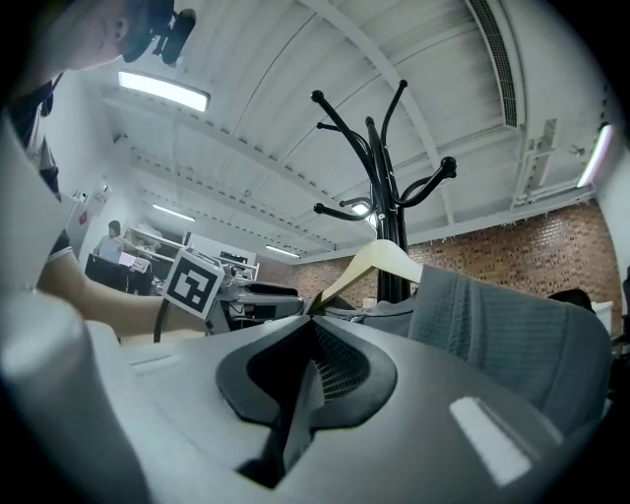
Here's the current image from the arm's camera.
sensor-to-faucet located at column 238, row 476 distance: No faucet in view.
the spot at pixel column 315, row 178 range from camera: 2.13m.
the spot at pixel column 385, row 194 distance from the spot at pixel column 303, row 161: 1.95m.
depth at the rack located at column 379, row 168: 0.27m.
